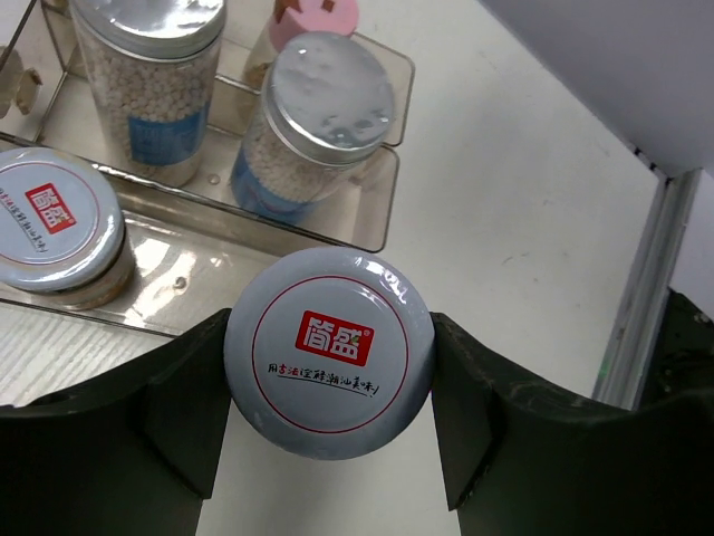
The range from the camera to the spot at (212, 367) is 0.12 metres.
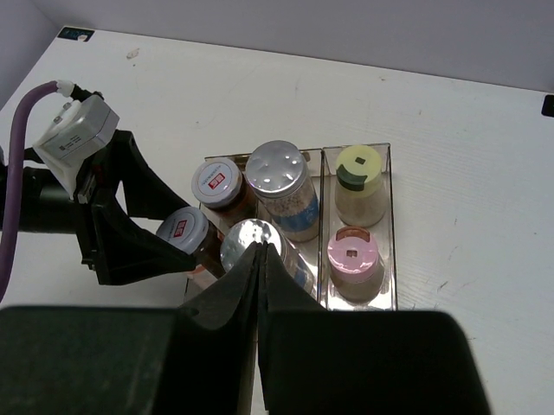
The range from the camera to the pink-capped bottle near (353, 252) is 0.31 metres.
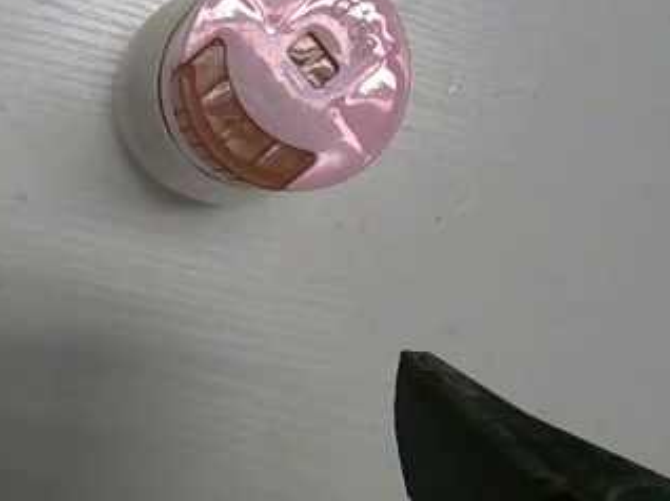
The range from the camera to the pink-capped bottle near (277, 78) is 0.16 metres.
